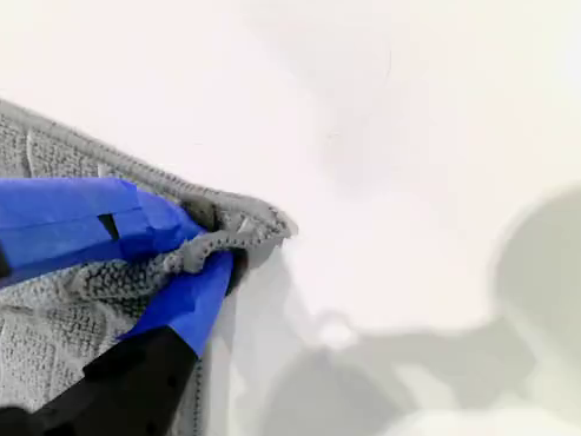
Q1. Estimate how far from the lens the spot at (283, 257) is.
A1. around 10.5 cm

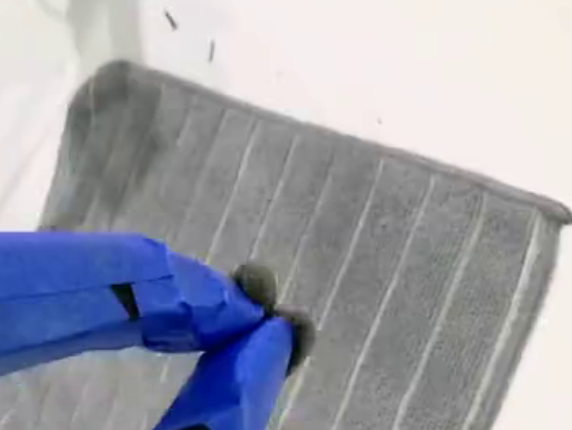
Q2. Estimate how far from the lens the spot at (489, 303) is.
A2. around 23.4 cm

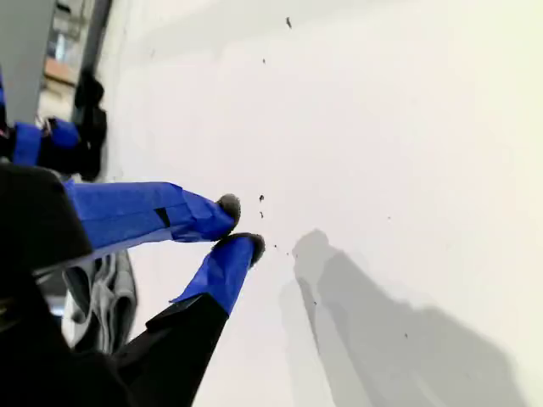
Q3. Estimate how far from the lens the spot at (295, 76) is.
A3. around 17.3 cm

